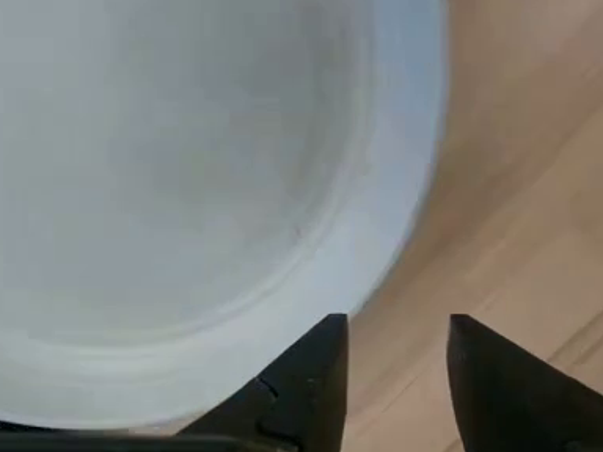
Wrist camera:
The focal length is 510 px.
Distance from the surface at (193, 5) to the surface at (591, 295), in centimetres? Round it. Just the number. 15
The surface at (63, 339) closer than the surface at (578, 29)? No.
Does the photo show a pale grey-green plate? Yes.
